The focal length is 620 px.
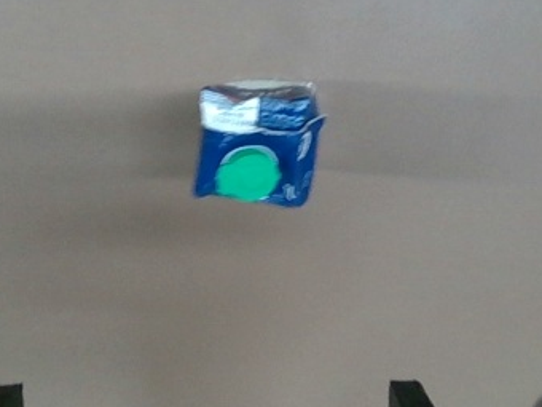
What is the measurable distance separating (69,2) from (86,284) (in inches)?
10.80

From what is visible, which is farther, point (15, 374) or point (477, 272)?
point (15, 374)

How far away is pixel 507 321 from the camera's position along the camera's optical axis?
590mm

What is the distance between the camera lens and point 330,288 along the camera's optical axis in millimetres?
597

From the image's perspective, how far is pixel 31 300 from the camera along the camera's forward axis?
2.068 feet

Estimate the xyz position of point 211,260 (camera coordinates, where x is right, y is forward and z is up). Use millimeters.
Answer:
(-58, 600, -55)

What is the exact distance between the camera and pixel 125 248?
23.77 inches

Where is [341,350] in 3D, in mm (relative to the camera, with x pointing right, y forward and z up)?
(69, 615, -143)

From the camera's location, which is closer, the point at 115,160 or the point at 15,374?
the point at 115,160

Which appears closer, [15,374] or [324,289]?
[324,289]

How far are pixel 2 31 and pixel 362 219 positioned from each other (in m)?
0.376

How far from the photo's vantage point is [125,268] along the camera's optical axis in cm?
61.1

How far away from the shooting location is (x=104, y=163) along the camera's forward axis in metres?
0.581

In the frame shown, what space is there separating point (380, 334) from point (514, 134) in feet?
0.733

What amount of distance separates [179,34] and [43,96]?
144 millimetres

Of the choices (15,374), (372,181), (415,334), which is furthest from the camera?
(15,374)

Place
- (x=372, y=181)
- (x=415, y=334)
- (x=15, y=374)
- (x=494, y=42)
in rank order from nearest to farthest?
(x=494, y=42) → (x=372, y=181) → (x=415, y=334) → (x=15, y=374)

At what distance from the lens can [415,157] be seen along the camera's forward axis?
0.553 meters

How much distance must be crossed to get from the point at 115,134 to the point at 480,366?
1.349ft

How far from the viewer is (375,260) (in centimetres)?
58.5

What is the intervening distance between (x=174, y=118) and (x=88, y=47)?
0.335 ft

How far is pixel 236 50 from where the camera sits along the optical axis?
0.539m

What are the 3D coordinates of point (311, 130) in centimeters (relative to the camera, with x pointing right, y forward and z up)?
(2.5, 38.0, 4.5)
